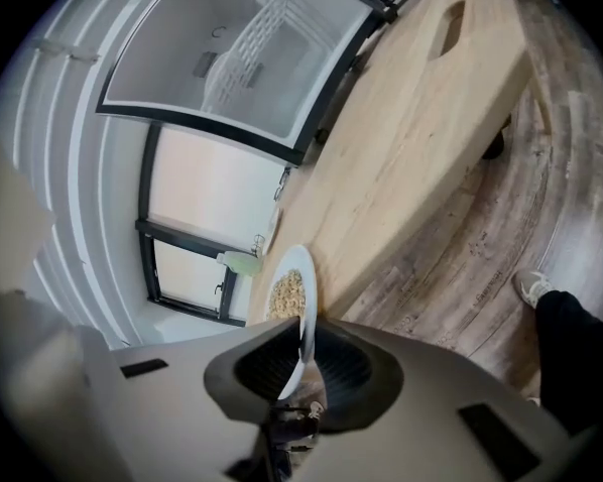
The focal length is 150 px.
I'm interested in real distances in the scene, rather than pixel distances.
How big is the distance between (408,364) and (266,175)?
42.57 inches

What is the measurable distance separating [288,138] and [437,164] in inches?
8.79

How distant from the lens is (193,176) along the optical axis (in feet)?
2.94

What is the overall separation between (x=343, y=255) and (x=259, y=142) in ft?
0.70

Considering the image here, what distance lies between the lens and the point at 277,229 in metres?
0.40

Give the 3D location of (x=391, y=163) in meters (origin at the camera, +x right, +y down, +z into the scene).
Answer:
(0.053, -0.046, 0.076)

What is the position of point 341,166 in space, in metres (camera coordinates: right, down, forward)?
(0.040, -0.076, 0.144)

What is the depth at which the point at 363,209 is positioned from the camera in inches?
3.64

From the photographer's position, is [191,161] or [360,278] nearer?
[360,278]

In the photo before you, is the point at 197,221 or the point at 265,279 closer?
the point at 265,279

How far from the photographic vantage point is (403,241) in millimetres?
65

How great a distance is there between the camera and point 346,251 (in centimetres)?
9.7

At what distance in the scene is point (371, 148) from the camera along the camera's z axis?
100 millimetres

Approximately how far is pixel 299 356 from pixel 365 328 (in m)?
0.05

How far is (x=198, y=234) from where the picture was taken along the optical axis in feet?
3.59

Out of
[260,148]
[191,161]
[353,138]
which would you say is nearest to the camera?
[353,138]

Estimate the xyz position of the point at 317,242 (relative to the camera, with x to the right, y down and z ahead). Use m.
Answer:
(0.015, 0.002, 0.147)

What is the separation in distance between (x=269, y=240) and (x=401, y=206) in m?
0.38

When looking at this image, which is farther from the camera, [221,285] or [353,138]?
[221,285]

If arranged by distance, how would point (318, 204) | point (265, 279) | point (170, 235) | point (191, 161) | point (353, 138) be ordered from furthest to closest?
1. point (170, 235)
2. point (191, 161)
3. point (265, 279)
4. point (318, 204)
5. point (353, 138)

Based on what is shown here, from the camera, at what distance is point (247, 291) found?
1370 millimetres

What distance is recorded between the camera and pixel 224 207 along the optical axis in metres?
1.03

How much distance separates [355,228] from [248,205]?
1064 millimetres
